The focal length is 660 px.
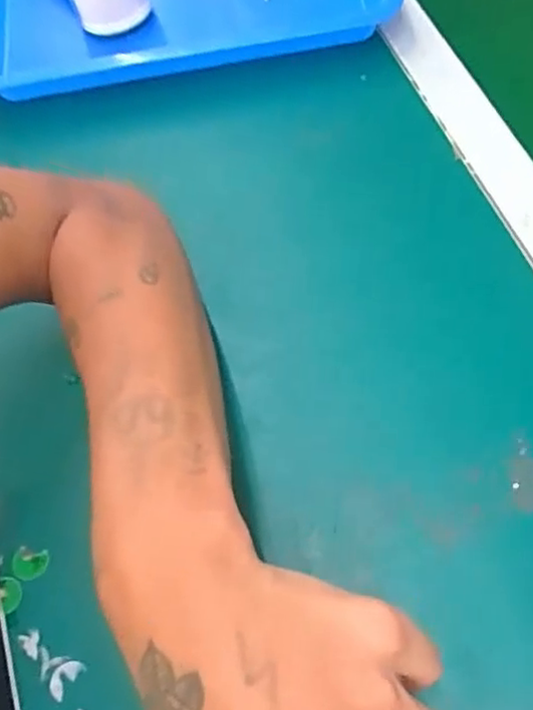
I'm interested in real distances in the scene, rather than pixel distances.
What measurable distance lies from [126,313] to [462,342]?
0.624 ft

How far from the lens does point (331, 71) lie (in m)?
0.52

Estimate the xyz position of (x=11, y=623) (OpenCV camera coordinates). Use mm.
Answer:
(-127, 137, 344)

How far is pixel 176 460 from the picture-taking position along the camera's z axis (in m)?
0.26

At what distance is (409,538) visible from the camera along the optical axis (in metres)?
0.34

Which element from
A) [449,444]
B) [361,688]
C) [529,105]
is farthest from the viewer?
[529,105]

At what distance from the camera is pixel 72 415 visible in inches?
15.98

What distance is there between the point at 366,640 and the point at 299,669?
25 mm

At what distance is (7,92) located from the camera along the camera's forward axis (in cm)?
54.0

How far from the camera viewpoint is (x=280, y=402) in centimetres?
37.8

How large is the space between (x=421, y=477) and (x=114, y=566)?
176mm

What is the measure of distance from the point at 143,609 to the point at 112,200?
0.23 metres

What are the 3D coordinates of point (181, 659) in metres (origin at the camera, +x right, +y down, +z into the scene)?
(-0.027, 0.101, 0.218)

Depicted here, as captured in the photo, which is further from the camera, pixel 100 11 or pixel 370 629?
pixel 100 11

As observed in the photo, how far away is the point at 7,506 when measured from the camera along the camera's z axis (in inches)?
14.86

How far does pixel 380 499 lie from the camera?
1.142ft

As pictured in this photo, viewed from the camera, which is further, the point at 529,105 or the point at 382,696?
the point at 529,105

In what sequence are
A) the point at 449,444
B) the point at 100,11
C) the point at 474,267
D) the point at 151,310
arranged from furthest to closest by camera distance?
the point at 100,11
the point at 474,267
the point at 449,444
the point at 151,310

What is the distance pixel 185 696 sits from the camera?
0.705 feet

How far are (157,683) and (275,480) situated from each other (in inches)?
6.00

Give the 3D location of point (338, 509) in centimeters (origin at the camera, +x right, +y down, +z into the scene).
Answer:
(4.0, 8.4, 35.0)

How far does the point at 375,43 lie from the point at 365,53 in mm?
10

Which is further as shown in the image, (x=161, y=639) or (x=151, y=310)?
(x=151, y=310)
